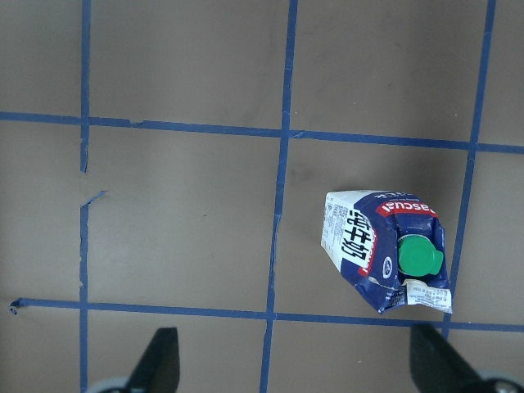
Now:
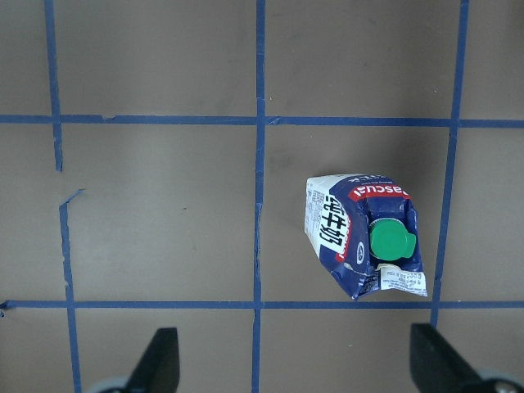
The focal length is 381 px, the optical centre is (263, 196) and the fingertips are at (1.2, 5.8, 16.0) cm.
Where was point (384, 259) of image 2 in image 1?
[411, 274]
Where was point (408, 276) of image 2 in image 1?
[434, 292]
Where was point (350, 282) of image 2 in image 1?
[376, 296]
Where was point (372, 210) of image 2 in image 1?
[400, 226]
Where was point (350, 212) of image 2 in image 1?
[377, 227]
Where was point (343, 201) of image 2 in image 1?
[370, 215]
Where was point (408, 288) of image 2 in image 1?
[434, 304]
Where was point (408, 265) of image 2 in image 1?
[434, 282]
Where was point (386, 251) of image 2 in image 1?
[413, 266]
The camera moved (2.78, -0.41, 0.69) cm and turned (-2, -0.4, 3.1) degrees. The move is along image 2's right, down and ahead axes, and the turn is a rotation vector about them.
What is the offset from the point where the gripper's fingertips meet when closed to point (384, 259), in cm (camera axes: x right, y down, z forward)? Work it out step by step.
Same point in image 1: (411, 274)
Lens distortion: small
Corrected for the turn = (411, 274) rotated by (2, 0.4, -3.1) degrees = (417, 252)
Parallax in x = 417 - 384 = 33 px
Pixels from centre = 417 - 263 = 154 px
Depth = (focal length × move right - pixels from centre × move ahead) / parallax = (381 × 2.78 - 154 × 0.69) / 33 = (1059.18 - 106.26) / 33 = 952.92 / 33 = 28.9 cm
Right of the camera = (x - centre x) × depth / focal length = (384 - 263) × 28.9 / 381 = 9.2 cm
Down from the camera = (y - centre y) × depth / focal length = (259 - 196) × 28.9 / 381 = 4.8 cm
Offset = (right, down, depth) - fingertips = (9.2, 4.8, 28.9) - (1.2, 5.8, 16.0) = (8.0, -1.0, 12.9) cm
Between the fingers? no
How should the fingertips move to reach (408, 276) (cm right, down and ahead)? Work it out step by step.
Same point in image 1: (434, 292)
Lens distortion: small
Corrected for the turn = (434, 292) rotated by (2, 0.4, -3.1) degrees = (440, 269)
Parallax in x = 440 - 408 = 32 px
Pixels from centre = 440 - 263 = 177 px
Depth = (focal length × move right - pixels from centre × move ahead) / parallax = (381 × 2.78 - 177 × 0.69) / 32 = (1059.18 - 122.13) / 32 = 937.05 / 32 = 29.3 cm
Right of the camera = (x - centre x) × depth / focal length = (408 - 263) × 29.3 / 381 = 11.2 cm
Down from the camera = (y - centre y) × depth / focal length = (276 - 196) × 29.3 / 381 = 6.2 cm
Offset = (right, down, depth) - fingertips = (11.2, 6.2, 29.3) - (1.2, 5.8, 16.0) = (10.0, 0.4, 13.3) cm
Between the fingers? no
